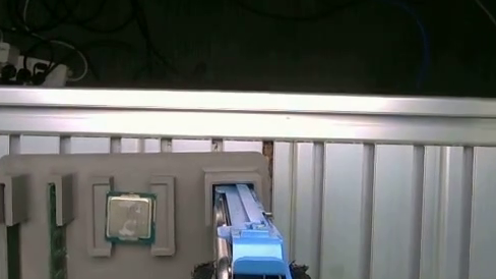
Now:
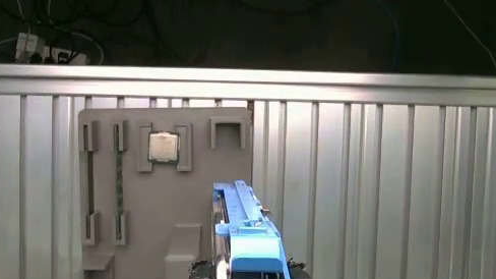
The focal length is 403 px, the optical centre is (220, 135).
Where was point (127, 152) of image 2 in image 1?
[74, 223]
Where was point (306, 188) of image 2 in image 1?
[354, 277]
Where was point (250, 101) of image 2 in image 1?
[267, 141]
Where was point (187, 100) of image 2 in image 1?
[168, 140]
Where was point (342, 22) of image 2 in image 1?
[361, 29]
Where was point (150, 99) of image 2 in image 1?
[112, 139]
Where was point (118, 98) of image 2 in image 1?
[61, 137]
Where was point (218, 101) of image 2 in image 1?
[216, 142]
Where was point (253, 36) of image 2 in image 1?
[259, 44]
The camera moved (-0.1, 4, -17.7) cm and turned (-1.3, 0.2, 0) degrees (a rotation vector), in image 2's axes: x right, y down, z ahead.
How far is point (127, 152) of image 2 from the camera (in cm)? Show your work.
In image 1: (74, 223)
Lens distortion: small
Corrected for the turn = (74, 223) rotated by (1.3, -0.2, 0) degrees = (73, 214)
Shift in y = 214 − 152 = 62 px
Pixels from centre = 214 − 135 = 79 px
Depth = (focal length × move down − pixels from centre × move ahead) ÷ shift = (403 × 4 − 79 × (-17.7)) ÷ 62 = (1612 − (-1398.3)) ÷ 62 = 3010.3 ÷ 62 = 48.6 cm
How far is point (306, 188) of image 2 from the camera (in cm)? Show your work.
In image 1: (354, 277)
Lens distortion: small
Corrected for the turn = (354, 277) rotated by (1.3, -0.2, 0) degrees = (351, 267)
Shift in y = 267 − 188 = 79 px
Pixels from centre = 267 − 135 = 132 px
Depth = (focal length × move down − pixels from centre × move ahead) ÷ shift = (403 × 4 − 132 × (-17.7)) ÷ 79 = (1612 − (-2336.4)) ÷ 79 = 3948.4 ÷ 79 = 50.0 cm
